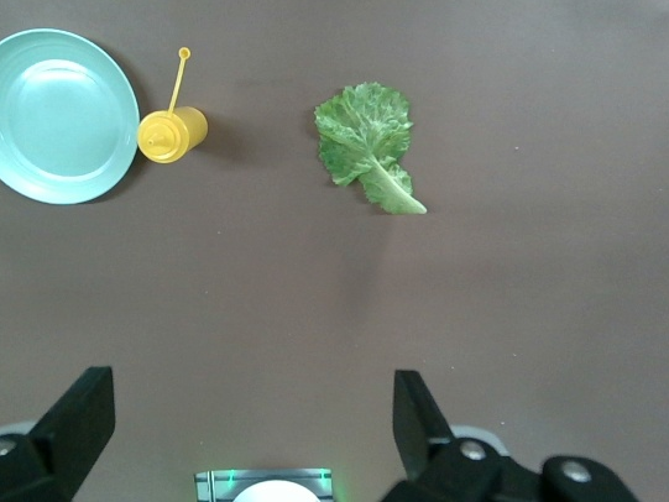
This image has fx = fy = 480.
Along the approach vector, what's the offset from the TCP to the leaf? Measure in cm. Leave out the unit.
40.9
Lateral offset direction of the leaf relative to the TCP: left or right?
right
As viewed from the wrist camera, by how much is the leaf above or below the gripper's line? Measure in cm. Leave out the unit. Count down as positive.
-10.8
